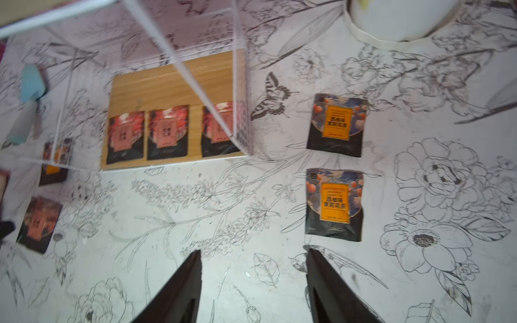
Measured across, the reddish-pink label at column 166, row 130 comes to 0.037 m.
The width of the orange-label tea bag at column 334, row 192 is 0.036 m.
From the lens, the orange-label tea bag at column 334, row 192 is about 0.259 m away.
